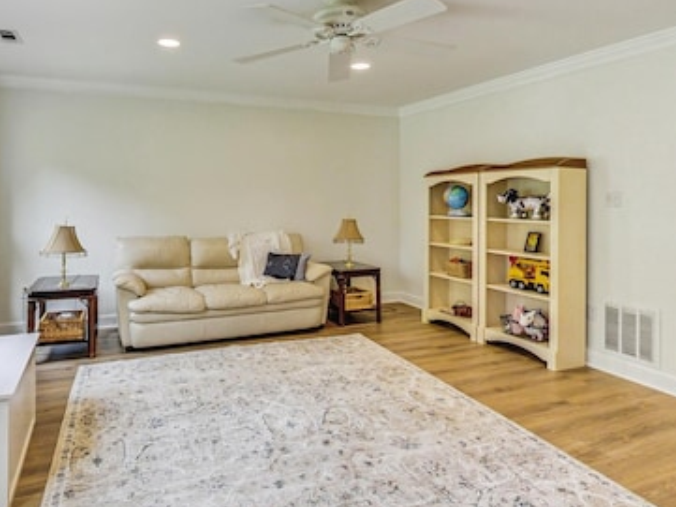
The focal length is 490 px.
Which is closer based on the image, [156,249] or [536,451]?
[536,451]

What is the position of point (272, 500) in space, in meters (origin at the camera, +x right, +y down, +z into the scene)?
(-0.30, 1.06, 2.19)

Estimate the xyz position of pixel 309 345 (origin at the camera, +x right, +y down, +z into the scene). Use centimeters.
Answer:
(-28, 80, 440)

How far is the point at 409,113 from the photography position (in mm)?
6086

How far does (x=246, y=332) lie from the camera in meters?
4.55

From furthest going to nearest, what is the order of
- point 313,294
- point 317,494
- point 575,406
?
point 313,294, point 575,406, point 317,494

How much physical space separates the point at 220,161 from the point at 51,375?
8.93ft

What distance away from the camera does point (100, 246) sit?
4732mm

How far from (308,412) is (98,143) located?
345 cm

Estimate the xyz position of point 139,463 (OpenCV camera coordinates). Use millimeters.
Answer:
(-996, 1029, 2404)

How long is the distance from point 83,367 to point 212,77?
277 cm

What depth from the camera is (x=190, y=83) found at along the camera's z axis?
15.0 ft

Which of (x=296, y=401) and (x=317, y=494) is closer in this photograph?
(x=317, y=494)

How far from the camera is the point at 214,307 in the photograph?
14.2ft

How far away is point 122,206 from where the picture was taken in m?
4.81

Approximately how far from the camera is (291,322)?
4.77 metres

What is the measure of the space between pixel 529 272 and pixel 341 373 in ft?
6.24

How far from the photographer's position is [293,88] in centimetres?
497

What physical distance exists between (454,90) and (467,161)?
0.77m

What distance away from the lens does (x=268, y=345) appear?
14.3 feet

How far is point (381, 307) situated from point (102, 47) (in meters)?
3.82

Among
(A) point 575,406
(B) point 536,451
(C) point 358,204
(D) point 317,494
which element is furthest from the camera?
(C) point 358,204

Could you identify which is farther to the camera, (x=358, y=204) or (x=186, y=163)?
(x=358, y=204)
